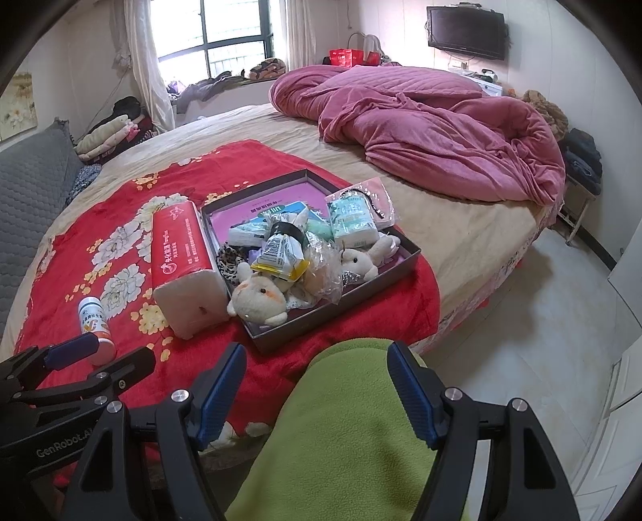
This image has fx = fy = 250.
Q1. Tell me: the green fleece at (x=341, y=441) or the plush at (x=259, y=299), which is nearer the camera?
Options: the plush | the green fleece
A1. the green fleece

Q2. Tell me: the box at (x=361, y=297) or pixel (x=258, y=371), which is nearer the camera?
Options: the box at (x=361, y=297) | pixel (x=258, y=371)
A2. pixel (x=258, y=371)

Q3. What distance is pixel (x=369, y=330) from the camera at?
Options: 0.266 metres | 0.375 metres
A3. 0.266 metres

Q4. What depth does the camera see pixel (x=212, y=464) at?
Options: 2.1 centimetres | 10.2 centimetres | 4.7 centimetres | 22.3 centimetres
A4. 22.3 centimetres

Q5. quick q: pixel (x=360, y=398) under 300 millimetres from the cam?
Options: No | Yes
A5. Yes

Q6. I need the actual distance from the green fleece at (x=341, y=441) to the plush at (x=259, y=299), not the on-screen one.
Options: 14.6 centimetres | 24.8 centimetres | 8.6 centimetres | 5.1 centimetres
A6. 14.6 centimetres

